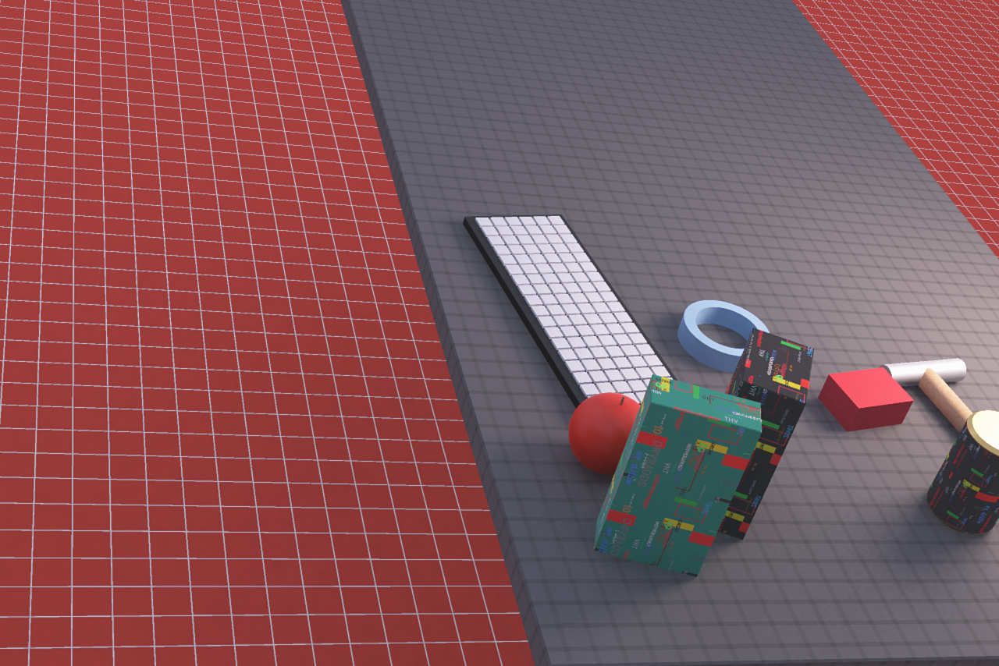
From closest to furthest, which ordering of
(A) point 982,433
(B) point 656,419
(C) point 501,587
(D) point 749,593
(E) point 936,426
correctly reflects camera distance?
(B) point 656,419
(D) point 749,593
(A) point 982,433
(E) point 936,426
(C) point 501,587

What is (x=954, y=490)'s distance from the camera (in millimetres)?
1499

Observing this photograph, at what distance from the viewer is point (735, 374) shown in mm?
1414

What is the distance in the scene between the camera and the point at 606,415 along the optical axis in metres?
1.417

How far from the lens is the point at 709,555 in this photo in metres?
1.401

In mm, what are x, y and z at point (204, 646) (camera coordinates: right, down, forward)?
(-437, 464, 2201)

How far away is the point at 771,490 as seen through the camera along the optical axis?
149.9 cm

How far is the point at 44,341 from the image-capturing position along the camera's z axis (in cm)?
265.8

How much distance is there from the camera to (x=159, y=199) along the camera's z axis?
309.6 cm

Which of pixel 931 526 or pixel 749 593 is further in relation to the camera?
pixel 931 526

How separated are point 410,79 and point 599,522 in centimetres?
85.1

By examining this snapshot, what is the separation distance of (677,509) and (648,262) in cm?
52.5

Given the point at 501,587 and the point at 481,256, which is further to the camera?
the point at 501,587

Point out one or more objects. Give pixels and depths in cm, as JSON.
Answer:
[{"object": "can", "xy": [969, 477], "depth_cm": 148.1}]

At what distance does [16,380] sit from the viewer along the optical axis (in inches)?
100.76

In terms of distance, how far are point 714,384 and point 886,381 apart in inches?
7.62

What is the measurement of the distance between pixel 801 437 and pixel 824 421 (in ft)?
0.155

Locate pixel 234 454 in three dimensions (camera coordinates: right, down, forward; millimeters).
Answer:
(-453, 207, 2542)
